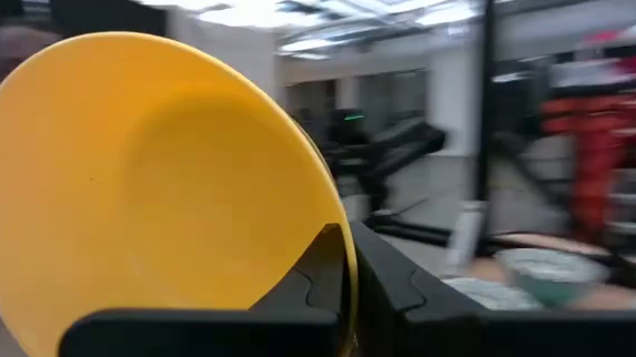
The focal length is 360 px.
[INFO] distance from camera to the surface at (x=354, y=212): 835 millimeters
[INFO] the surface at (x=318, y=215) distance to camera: 124 millimeters
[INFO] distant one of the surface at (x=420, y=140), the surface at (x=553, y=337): the surface at (x=420, y=140)
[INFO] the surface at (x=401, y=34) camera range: 4601 millimeters
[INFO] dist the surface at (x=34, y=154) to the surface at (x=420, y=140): 841 millimeters
